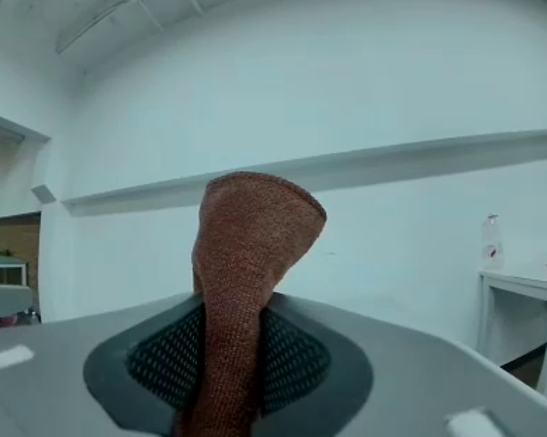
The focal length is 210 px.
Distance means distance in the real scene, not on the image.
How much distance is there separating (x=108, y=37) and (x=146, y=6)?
58.1cm

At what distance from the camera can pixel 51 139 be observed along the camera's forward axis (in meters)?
1.234

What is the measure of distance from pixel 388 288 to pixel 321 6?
1822 mm

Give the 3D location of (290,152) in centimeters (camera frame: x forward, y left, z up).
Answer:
(103.6, -9.0, 32.9)

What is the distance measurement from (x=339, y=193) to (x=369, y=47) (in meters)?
0.905

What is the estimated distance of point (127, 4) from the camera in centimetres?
94.1

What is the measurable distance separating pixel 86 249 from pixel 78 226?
250mm

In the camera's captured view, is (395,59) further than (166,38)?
No

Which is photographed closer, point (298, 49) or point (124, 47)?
point (298, 49)

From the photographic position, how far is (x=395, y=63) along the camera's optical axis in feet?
3.161

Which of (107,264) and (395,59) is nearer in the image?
(395,59)

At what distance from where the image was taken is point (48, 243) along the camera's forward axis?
4.217 ft

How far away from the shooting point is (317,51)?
104.3cm

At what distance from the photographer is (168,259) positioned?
49.38 inches

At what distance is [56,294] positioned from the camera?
48.95 inches

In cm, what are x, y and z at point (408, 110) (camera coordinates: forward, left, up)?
(94.7, -72.2, 53.2)

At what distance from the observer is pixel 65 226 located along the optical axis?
4.539 feet

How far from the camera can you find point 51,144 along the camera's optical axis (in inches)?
48.27

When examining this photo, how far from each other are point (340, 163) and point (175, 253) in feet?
3.660

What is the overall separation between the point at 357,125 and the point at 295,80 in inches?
16.99

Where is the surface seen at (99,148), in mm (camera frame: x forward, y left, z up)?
(1282, 1382, 534)
